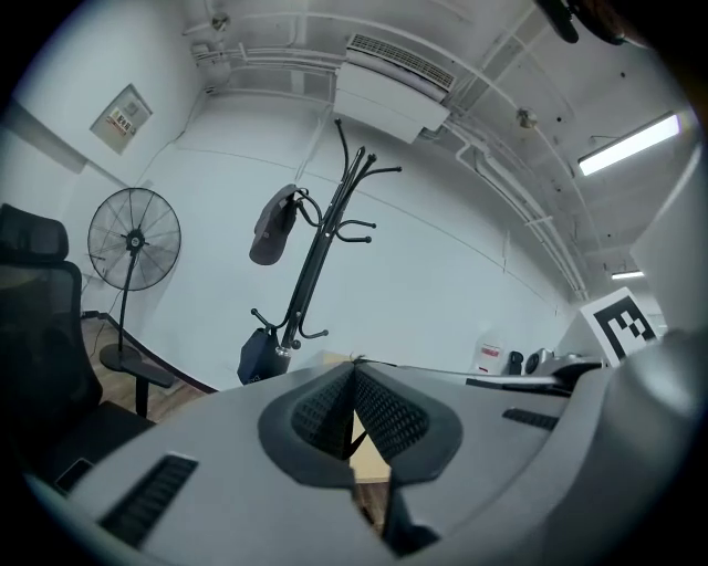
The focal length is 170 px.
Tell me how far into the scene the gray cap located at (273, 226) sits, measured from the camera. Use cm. 57.2
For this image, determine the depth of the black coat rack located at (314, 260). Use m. 0.493
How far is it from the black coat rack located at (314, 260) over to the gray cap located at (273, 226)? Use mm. 243
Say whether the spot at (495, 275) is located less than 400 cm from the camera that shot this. yes
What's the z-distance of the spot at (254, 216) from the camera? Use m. 1.253
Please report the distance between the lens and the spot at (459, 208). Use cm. 171.1
